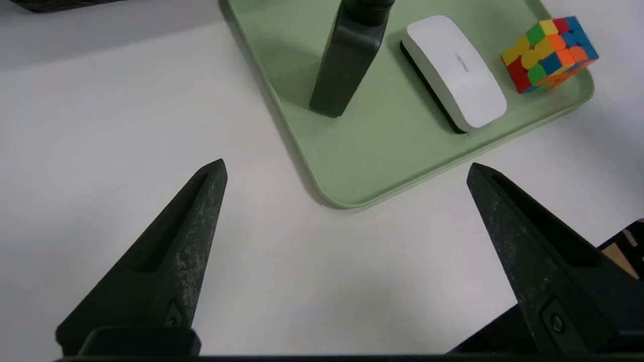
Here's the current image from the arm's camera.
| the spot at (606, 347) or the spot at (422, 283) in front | The spot at (606, 347). |
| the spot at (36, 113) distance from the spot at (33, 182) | 58 mm. |
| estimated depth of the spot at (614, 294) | 68 mm. |
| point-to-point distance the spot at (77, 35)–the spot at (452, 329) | 418 mm. |
